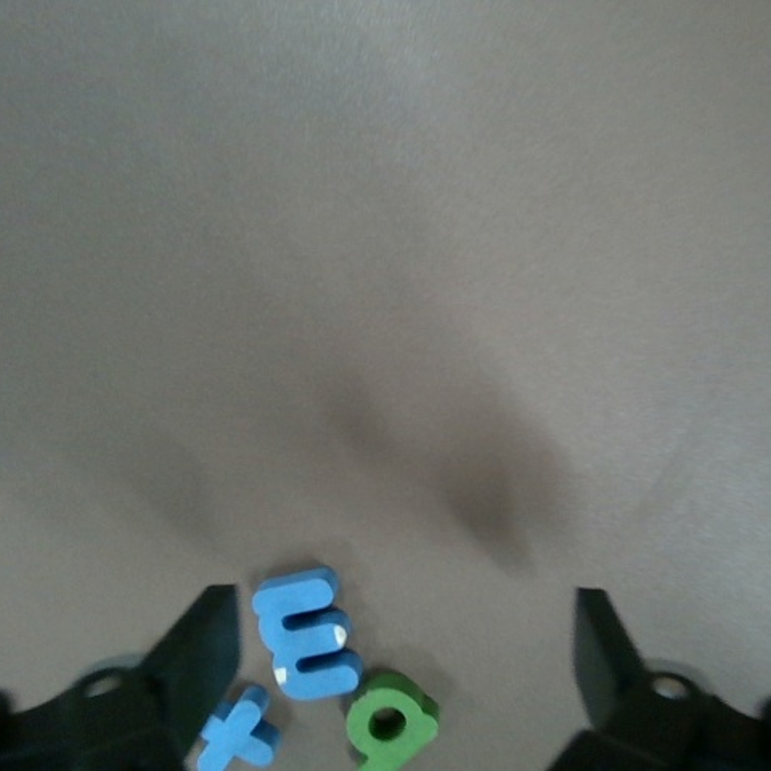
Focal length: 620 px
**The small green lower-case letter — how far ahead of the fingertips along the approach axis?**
2.1 cm

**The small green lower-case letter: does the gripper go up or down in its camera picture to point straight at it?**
down

